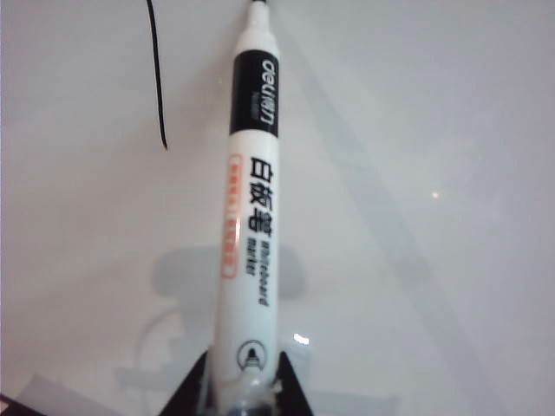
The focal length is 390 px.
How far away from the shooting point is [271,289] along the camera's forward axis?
0.332 feet

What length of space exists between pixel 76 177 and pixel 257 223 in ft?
0.53

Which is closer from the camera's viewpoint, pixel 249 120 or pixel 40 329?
pixel 249 120

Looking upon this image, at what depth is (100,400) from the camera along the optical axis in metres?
0.37

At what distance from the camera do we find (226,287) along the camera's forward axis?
0.10 m

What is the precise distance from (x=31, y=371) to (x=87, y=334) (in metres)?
0.14

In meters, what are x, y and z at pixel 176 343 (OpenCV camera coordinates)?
(-0.074, 0.095, 0.275)

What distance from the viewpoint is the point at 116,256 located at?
248mm

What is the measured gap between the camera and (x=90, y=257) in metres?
0.26

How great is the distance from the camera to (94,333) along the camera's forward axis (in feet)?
1.01

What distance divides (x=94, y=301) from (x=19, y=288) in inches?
3.03

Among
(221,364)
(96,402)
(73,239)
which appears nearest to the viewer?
(221,364)

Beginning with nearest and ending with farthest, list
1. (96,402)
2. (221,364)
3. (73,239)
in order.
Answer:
(221,364)
(73,239)
(96,402)

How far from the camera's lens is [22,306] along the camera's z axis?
32.5cm

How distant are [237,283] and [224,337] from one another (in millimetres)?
13

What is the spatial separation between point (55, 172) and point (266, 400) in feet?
0.65

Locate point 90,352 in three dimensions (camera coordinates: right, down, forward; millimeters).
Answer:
(-158, 120, 326)

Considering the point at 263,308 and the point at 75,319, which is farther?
the point at 75,319

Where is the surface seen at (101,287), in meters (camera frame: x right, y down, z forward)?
(-0.124, 0.055, 0.271)

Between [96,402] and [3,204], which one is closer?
[3,204]

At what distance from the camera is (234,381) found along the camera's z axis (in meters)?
0.09

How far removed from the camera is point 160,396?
1.065ft
